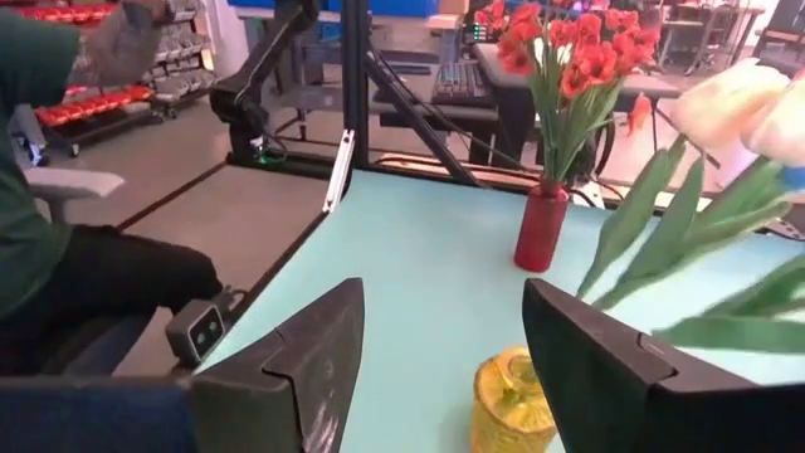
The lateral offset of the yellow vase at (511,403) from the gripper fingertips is 2.6 inches to the right.
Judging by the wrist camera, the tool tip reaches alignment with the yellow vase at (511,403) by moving down.
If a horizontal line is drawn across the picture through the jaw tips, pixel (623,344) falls below it.
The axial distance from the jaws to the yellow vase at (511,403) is 5.7 inches.
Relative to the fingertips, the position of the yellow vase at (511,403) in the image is lower.
